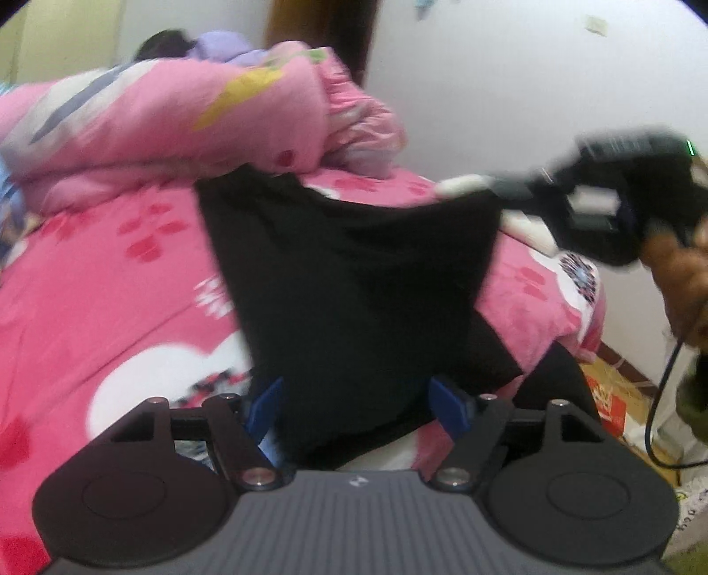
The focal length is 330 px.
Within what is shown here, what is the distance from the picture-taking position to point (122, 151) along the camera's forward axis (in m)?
0.454

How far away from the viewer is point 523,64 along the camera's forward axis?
107.2 centimetres

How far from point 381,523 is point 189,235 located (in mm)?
454

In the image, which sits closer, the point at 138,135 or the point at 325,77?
the point at 138,135

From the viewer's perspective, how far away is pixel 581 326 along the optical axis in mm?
417

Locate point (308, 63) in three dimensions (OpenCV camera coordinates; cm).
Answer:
(-10.1, -53.8, 58.5)

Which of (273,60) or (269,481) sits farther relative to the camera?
(273,60)

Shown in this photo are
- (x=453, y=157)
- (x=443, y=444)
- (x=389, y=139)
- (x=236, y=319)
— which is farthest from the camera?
(x=453, y=157)

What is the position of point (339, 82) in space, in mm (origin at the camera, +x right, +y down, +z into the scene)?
(-37, -549, 674)

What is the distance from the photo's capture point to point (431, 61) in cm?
142.7

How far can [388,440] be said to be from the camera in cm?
20.9

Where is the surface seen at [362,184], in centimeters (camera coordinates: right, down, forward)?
(1.7, -27.8, 71.6)

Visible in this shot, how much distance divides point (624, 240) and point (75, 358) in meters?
0.425

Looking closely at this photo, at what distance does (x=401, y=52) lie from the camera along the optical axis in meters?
1.543

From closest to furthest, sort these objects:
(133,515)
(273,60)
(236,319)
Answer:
1. (133,515)
2. (236,319)
3. (273,60)

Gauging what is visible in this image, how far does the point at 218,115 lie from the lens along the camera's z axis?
0.503m

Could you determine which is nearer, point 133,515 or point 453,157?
point 133,515

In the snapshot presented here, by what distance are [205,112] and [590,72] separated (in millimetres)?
1451

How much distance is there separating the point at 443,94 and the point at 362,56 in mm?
750

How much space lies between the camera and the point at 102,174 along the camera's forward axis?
0.455 meters

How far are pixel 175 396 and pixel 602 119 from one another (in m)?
1.581

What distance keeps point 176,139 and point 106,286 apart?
0.365 meters

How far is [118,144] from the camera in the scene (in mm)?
439
